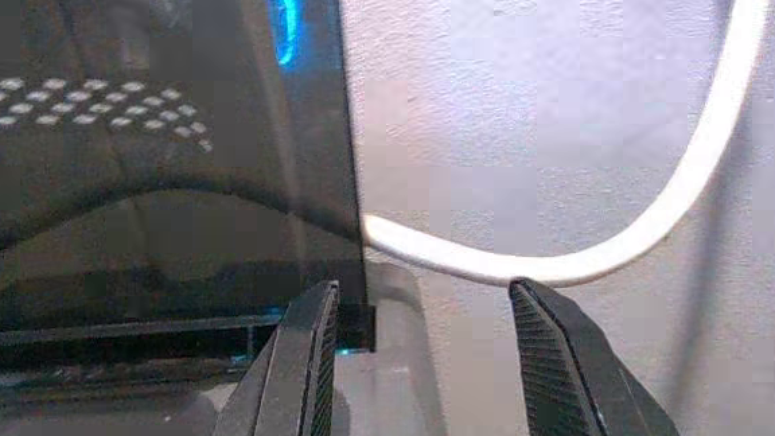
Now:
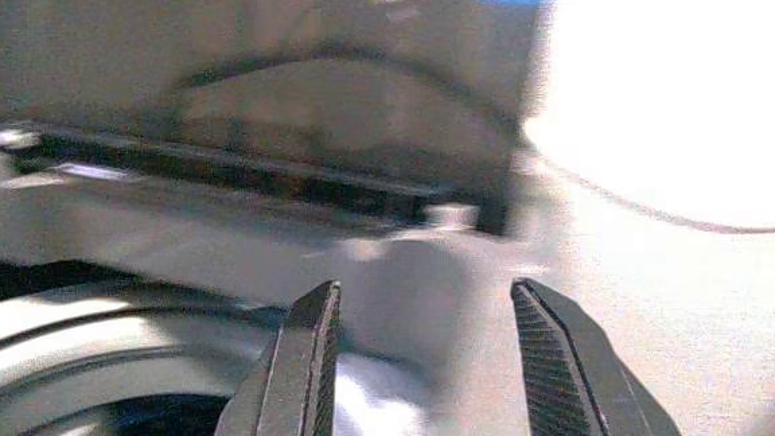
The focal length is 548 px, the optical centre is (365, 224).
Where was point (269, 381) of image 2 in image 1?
on the gripper
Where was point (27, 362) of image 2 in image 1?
out of view
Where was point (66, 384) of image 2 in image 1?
out of view
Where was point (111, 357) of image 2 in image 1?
out of view
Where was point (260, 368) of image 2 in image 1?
on the gripper
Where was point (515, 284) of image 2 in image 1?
on the gripper
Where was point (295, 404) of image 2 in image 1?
on the gripper
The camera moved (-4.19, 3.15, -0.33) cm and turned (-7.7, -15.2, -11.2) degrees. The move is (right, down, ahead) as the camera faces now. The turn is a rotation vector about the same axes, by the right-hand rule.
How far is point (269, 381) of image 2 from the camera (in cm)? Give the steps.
Match in image 1: it moves with the camera, so can't triangulate
Estimated depth ≈ 8.1 cm
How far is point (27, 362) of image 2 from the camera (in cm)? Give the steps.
Match in image 1: out of view, so can't triangulate
Estimated depth ≈ 41.3 cm
